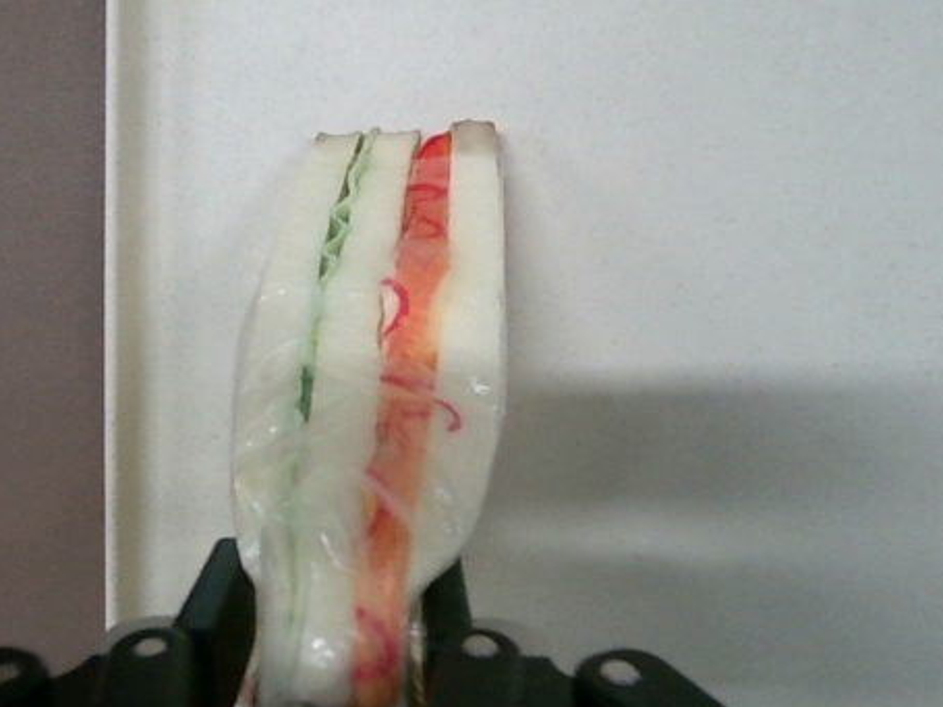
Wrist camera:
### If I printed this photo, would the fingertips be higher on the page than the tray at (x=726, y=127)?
no

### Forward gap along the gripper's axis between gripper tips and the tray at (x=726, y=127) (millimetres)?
~52 mm

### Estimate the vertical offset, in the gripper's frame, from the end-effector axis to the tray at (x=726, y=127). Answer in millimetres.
94 mm up

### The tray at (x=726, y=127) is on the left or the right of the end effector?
right

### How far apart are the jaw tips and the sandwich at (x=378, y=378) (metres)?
~0.050 m

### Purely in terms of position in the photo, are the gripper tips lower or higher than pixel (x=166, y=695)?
higher

